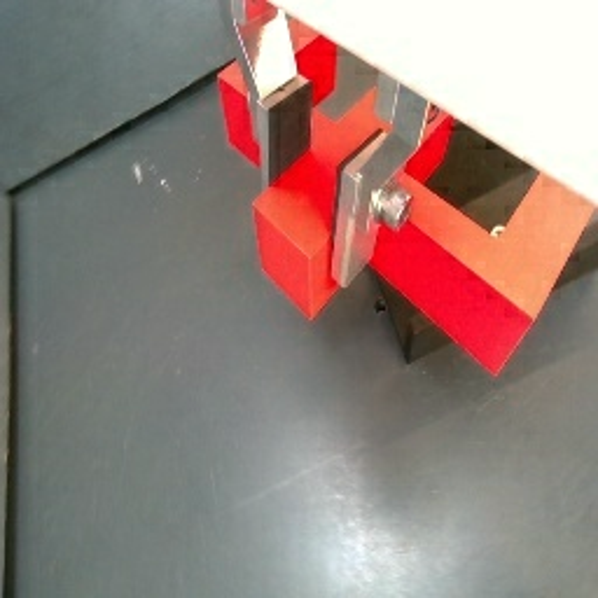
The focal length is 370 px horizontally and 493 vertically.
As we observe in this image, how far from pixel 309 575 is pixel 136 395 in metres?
0.145

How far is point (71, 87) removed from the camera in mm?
309

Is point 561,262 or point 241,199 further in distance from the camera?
point 241,199

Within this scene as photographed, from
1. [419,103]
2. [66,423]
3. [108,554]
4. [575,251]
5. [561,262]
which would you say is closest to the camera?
[419,103]

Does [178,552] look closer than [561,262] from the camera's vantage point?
No

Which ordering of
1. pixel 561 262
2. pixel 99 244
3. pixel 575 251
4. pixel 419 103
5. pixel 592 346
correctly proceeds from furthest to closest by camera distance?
1. pixel 99 244
2. pixel 592 346
3. pixel 575 251
4. pixel 561 262
5. pixel 419 103

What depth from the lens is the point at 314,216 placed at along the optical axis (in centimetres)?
14.7

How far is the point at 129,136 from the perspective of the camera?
32.5cm

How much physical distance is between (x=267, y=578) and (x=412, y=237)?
0.533ft

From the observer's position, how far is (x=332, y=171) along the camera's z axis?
0.157m

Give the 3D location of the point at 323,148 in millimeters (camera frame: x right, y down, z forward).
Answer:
(14, -52, 164)

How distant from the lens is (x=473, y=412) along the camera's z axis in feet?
0.681

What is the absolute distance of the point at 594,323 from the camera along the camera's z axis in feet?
0.678

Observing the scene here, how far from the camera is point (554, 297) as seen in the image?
0.704ft

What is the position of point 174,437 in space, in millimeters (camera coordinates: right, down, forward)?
(-78, 68, 241)

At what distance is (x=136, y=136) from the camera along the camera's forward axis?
1.062 feet

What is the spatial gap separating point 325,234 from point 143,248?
0.196 m

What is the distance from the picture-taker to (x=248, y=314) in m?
0.254

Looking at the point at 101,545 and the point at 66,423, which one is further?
the point at 66,423

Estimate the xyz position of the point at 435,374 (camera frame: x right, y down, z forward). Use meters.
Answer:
(0.086, 0.033, 0.217)

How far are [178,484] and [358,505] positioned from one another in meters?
0.113

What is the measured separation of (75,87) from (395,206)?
0.311 metres

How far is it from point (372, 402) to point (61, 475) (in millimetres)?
214
